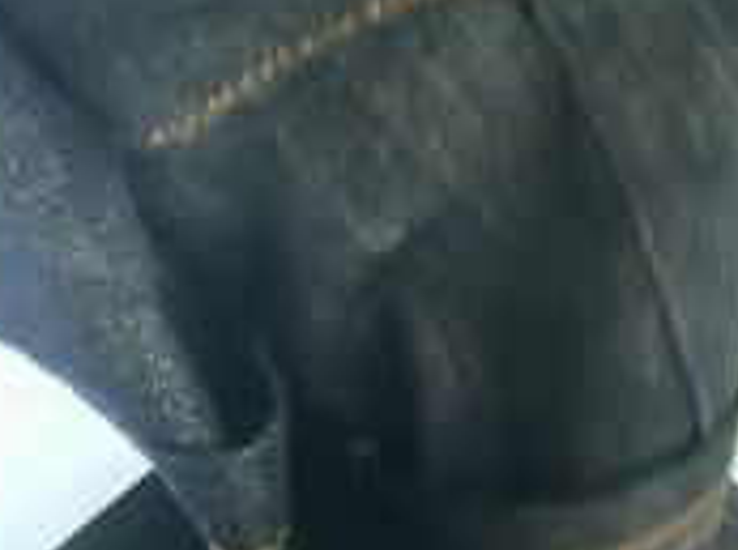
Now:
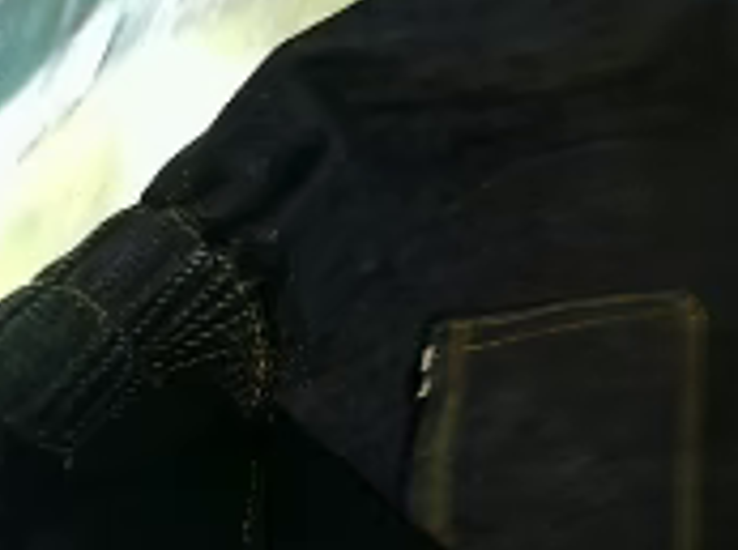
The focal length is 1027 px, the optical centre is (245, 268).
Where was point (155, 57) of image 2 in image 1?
out of view
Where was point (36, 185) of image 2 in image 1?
out of view
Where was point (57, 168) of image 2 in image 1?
out of view
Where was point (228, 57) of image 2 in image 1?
out of view
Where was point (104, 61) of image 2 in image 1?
out of view
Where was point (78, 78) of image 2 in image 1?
out of view
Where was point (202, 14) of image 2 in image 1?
out of view
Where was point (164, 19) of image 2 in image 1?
out of view
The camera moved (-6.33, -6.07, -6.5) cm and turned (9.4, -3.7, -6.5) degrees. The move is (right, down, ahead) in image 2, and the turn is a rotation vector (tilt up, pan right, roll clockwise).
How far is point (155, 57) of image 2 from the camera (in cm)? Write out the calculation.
Match in image 1: out of view, so can't triangulate
Depth by eye ≈ 22.2 cm
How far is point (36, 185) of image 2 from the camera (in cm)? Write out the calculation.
Match in image 1: out of view, so can't triangulate
Depth by eye ≈ 21.1 cm
